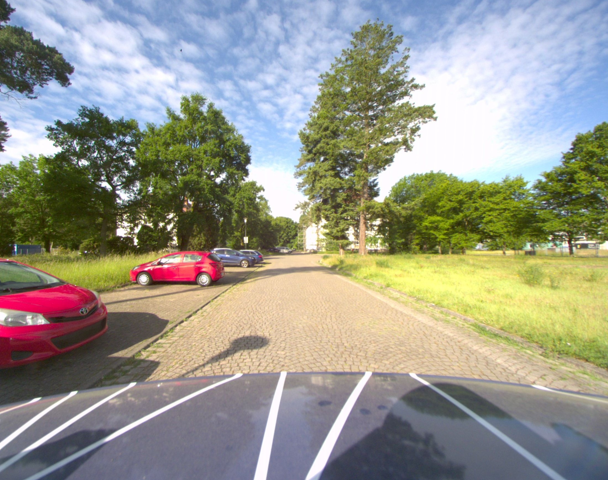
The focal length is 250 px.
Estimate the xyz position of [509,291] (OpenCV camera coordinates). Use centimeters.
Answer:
(692, 176, 913)

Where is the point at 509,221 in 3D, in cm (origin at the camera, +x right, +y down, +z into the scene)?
(2482, -219, 3298)

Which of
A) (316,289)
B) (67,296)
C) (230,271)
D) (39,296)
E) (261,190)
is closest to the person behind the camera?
(39,296)

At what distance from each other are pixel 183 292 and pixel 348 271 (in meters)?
10.1

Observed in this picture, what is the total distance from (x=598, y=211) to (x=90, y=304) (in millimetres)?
33186

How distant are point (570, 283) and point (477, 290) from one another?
19.0 ft

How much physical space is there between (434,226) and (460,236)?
11.6 feet

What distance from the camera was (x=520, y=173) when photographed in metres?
33.3

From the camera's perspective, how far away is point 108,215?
25777mm

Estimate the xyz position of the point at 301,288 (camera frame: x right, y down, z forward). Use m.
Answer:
(-0.17, 1.93, 9.99)

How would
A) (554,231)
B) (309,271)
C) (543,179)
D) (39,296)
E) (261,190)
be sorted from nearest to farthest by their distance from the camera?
(39,296)
(309,271)
(554,231)
(543,179)
(261,190)

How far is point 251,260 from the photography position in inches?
809

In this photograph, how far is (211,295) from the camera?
8906mm

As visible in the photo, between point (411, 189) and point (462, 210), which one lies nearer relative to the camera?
point (462, 210)

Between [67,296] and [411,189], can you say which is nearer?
[67,296]

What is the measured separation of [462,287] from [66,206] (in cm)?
3931

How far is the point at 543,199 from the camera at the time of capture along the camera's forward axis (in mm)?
26099

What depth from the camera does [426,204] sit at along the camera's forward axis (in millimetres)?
40088

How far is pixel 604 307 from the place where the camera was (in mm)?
6653

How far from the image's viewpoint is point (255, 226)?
74.2 m

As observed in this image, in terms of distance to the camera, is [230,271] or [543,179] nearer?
[230,271]

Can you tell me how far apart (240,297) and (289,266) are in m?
12.2

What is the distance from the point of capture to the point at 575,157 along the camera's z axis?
24.3 metres
